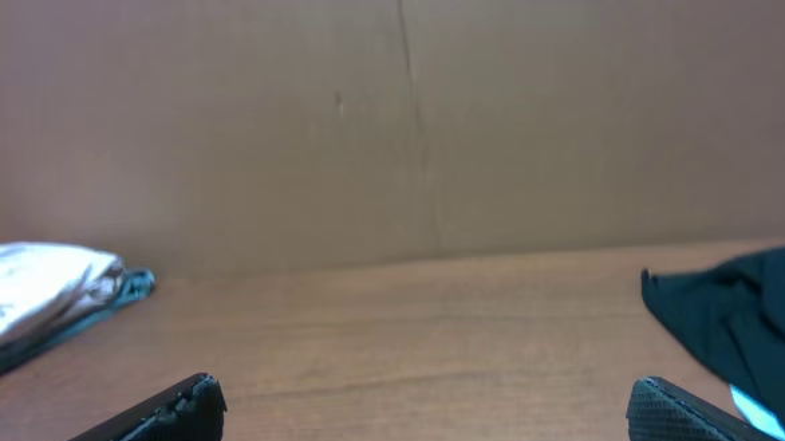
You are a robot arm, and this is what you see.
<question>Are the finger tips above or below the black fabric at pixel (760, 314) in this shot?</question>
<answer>below</answer>
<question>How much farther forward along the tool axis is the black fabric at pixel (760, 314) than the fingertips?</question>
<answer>about 26.3 cm</answer>
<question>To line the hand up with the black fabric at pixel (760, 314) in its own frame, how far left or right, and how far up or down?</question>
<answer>30.8 cm to the right, then 15.7 cm down</answer>
